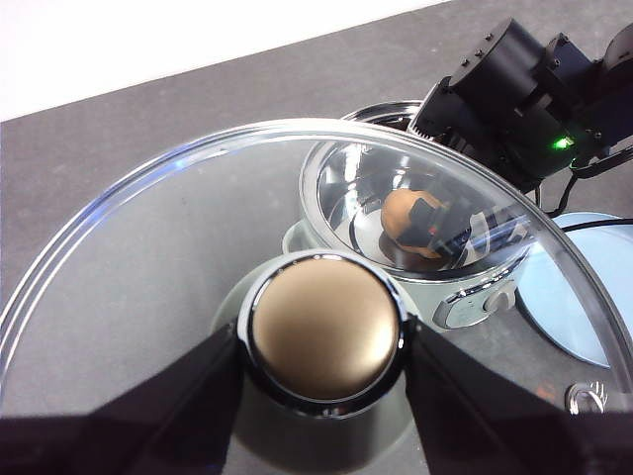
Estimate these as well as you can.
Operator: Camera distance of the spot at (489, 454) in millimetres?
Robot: 77mm
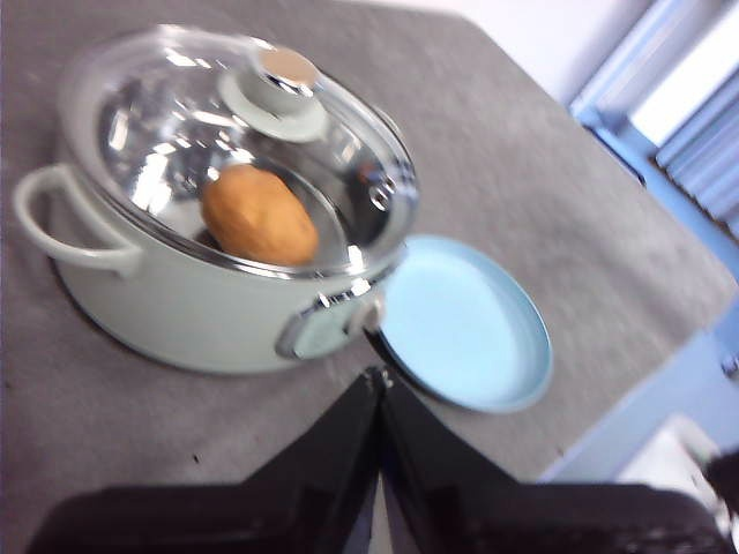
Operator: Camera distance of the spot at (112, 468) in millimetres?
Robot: 326mm
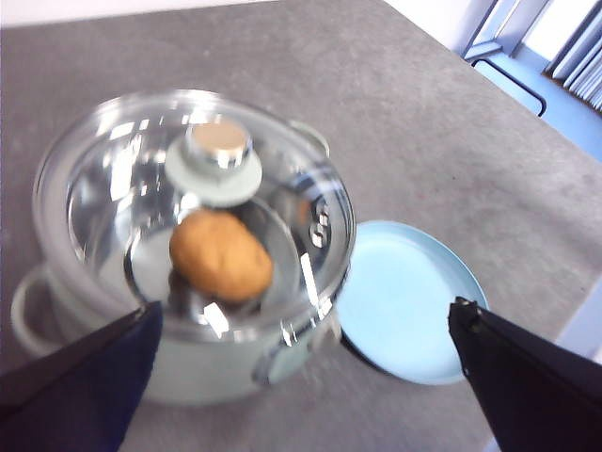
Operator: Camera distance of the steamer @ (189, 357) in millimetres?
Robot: 112mm
